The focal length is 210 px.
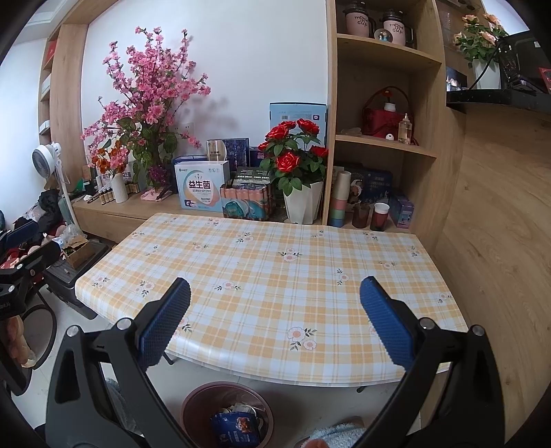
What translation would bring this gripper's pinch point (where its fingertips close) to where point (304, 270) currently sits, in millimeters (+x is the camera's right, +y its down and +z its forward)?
(81, 107, 470)

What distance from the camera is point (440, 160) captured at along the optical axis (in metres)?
0.599

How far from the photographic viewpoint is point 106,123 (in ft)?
2.595

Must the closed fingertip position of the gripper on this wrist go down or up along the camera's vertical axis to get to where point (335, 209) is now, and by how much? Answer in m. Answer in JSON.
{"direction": "up", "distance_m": 0.081}

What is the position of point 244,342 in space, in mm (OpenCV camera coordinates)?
(-67, 255, 393)

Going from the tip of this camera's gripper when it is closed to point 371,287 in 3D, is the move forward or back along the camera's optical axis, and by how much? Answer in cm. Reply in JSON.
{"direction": "back", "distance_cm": 2.9}

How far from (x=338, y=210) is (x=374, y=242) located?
0.194 metres

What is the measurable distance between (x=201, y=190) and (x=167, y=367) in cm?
85.2

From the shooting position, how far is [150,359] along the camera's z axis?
6.2 cm

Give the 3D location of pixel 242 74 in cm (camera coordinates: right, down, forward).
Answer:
(-17.6, -77.4, 92.6)

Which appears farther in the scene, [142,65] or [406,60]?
[142,65]

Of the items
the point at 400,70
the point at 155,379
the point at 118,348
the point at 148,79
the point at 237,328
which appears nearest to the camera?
the point at 118,348

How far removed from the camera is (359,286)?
1.762 ft

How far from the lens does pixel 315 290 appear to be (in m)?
0.530

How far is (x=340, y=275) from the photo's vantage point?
1.899 feet

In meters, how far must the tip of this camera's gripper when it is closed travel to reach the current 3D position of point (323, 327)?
0.373

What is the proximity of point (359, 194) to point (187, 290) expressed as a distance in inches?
38.07

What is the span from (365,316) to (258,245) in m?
0.410

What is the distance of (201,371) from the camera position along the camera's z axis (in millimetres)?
705

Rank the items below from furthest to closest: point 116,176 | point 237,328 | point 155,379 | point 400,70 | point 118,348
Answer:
point 116,176 → point 400,70 → point 155,379 → point 237,328 → point 118,348

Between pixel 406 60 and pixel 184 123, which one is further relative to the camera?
pixel 184 123

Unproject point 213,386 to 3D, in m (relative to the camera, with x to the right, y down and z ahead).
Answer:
(-0.182, 0.483, 0.461)

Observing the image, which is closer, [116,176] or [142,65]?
[142,65]

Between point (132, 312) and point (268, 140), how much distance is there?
71.8cm

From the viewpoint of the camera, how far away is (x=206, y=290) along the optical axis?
0.521m

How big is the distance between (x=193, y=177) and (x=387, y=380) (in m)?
1.042

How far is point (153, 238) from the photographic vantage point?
28.78 inches
